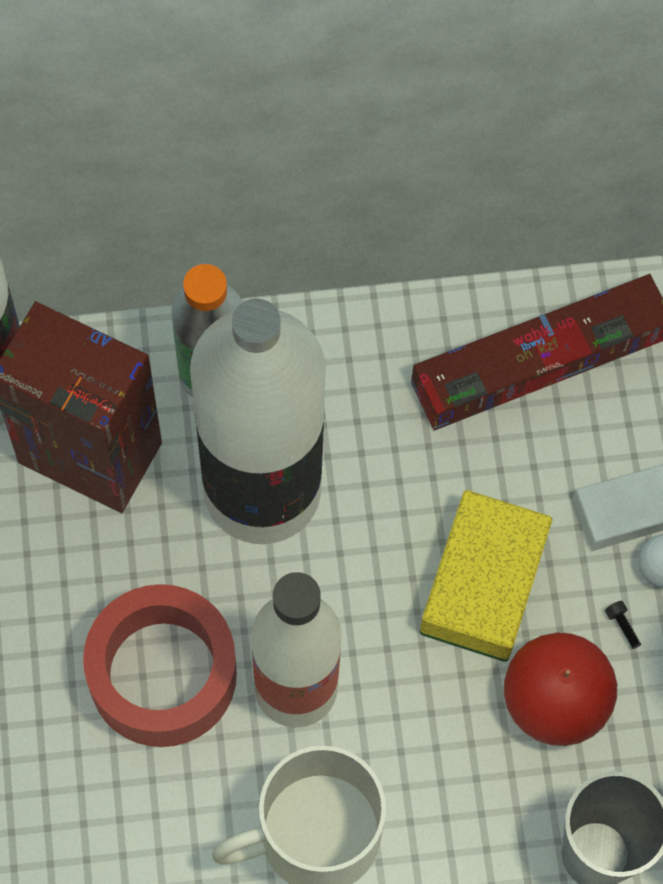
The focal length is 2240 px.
What distance is the spot at x=509, y=23 from the camera at?
Answer:
1.76 m
Please tell me the depth of the mug at x=315, y=819 as seen from the camera.
Answer:
1.58 m
is the spot at x=266, y=596 behind the spot at x=419, y=197 depth-wise
Answer:
nope
What's the distance from my viewpoint to the spot at x=451, y=389?
Answer:
1.67 m
For this image, determine the depth of the bottle at x=260, y=421.
Answer:
1.43 m
